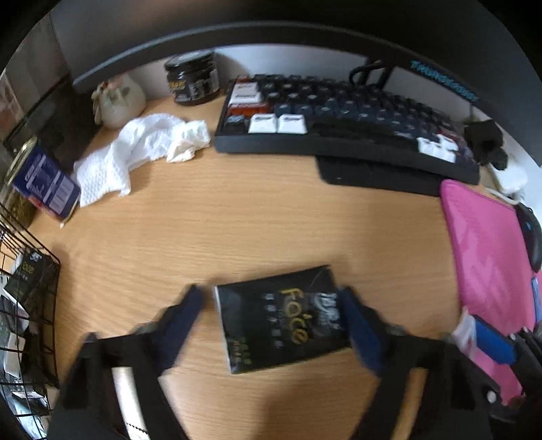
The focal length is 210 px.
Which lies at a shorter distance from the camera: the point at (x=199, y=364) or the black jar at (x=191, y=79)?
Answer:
The closer one is the point at (x=199, y=364).
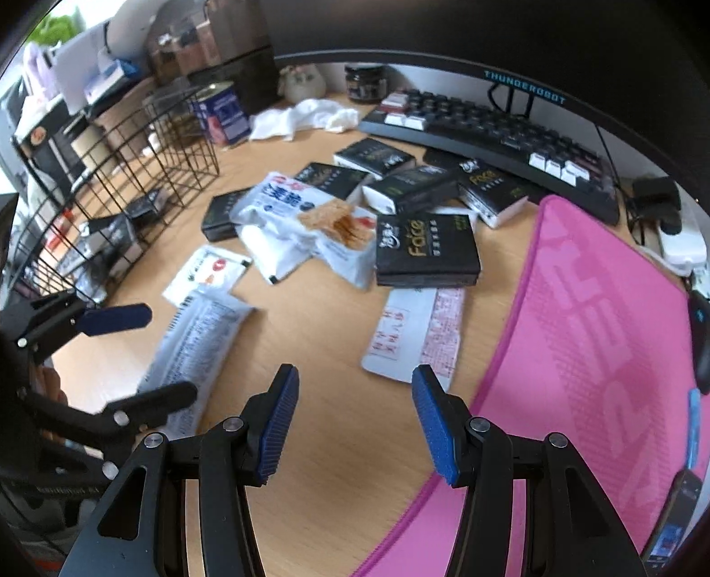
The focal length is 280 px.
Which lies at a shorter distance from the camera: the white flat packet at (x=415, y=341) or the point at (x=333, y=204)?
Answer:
The closer one is the white flat packet at (x=415, y=341).
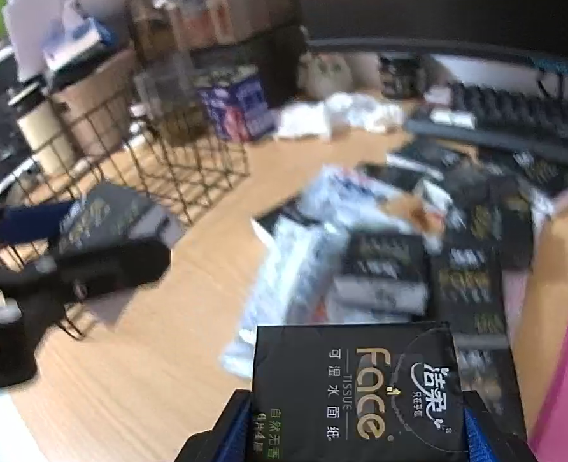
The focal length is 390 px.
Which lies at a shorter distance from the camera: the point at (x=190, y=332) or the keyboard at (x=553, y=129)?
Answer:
The closer one is the point at (x=190, y=332).
